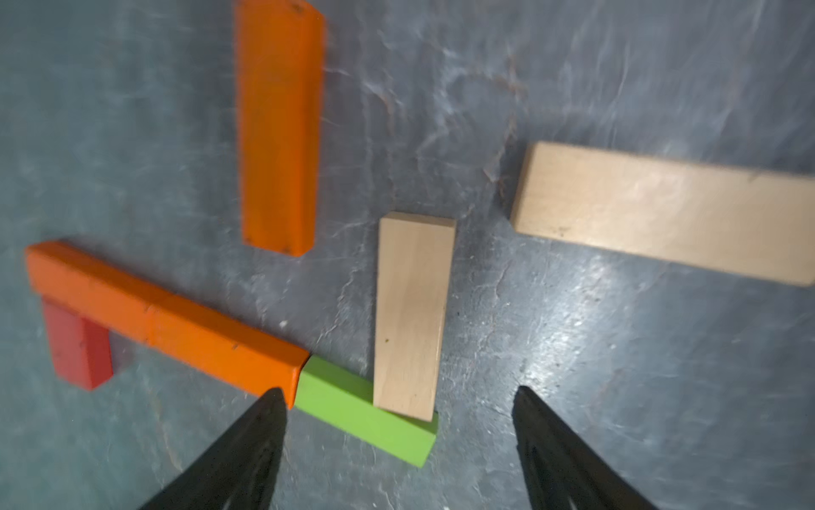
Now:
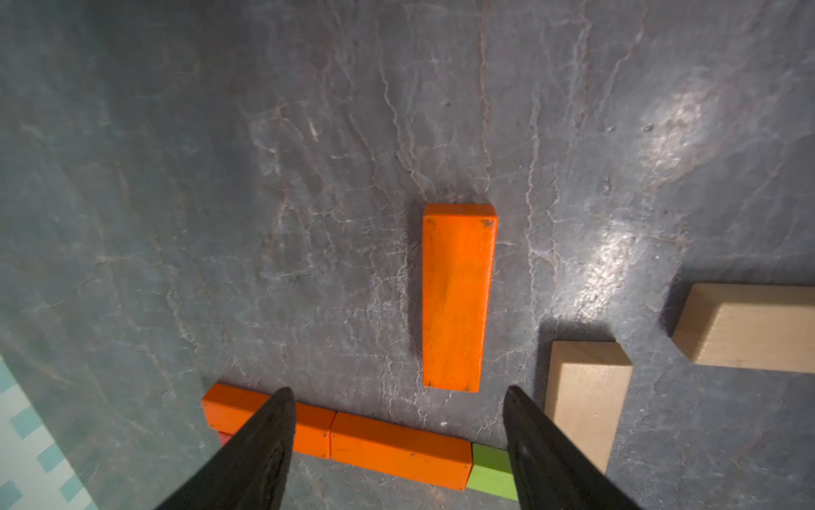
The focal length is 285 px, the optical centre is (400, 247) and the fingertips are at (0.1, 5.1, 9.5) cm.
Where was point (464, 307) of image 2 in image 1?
[281, 128]
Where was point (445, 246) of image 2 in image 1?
[258, 38]
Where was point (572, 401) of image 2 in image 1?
[395, 276]
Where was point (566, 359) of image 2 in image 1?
[389, 217]
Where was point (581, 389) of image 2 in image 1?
[401, 254]
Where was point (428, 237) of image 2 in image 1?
[243, 26]
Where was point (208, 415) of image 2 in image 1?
[30, 269]
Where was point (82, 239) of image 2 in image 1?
out of view
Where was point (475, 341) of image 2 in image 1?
[293, 180]
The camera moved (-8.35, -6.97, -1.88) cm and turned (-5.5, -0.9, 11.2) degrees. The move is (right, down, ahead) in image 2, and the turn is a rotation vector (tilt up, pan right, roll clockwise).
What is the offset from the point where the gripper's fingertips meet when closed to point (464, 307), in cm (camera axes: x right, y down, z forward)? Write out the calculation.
In image 1: (281, 128)
Lens distortion: small
Corrected for the turn = (281, 128) rotated by (5.5, 0.9, -11.2) degrees = (257, 122)
Parallax in x = 257 - 464 = -207 px
Pixels from centre = 257 - 400 = -143 px
Depth = (focal length × move right - pixels from centre × move ahead) / parallax = (285 × (-8.35) - (-143) × (-1.88)) / (-207) = (-2379.75 - 268.84) / (-207) = -2648.59 / (-207) = 12.8 cm
Right of the camera ≈ 2.9 cm
Down from the camera ≈ 2.5 cm
From the fingertips = (right, down, depth) - fingertips = (2.9, 2.5, 12.8) - (0.1, 5.1, 9.5) = (2.8, -2.6, 3.3) cm
Would closing now pinch that exact spot? no
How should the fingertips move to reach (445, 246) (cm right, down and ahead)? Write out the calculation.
In image 1: (258, 38)
Lens distortion: small
Corrected for the turn = (258, 38) rotated by (5.5, 0.9, -11.2) degrees = (210, 30)
Parallax in x = 210 - 445 = -235 px
Pixels from centre = 210 - 400 = -190 px
Depth = (focal length × move right - pixels from centre × move ahead) / parallax = (285 × (-8.35) - (-190) × (-1.88)) / (-235) = (-2379.75 - 357.2) / (-235) = -2736.95 / (-235) = 11.6 cm
Right of the camera = (x - centre x) × depth / focal length = (445 - 400) × 11.6 / 285 = 1.8 cm
Down from the camera = (y - centre y) × depth / focal length = (246 - 247) × 11.6 / 285 = 0.0 cm
From the fingertips = (right, down, depth) - fingertips = (1.8, 0.0, 11.6) - (0.1, 5.1, 9.5) = (1.7, -5.1, 2.1) cm
Would closing now pinch that exact spot? no
